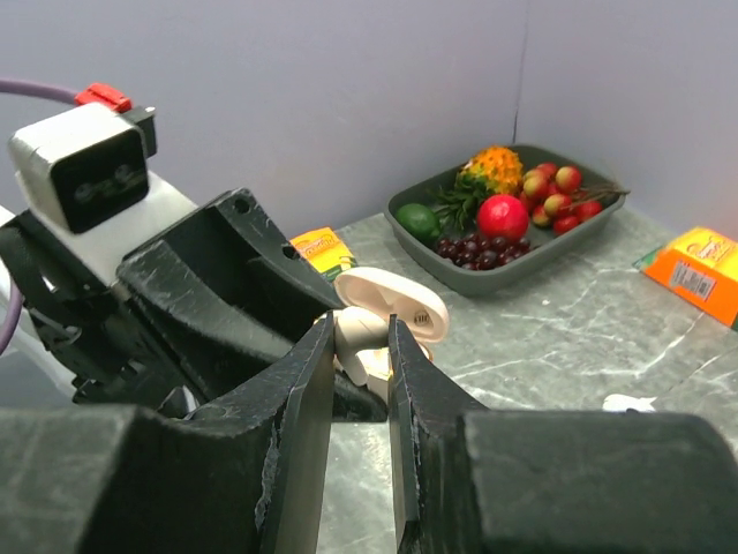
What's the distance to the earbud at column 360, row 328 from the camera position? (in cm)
~14.1 centimeters
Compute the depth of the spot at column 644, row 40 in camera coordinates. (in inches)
~25.4 inches
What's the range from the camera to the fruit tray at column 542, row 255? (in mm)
~634 millimeters
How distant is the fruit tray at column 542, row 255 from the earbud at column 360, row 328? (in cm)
~54.9 centimeters
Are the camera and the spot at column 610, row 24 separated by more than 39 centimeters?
Yes
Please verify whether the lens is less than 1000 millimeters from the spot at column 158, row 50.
Yes
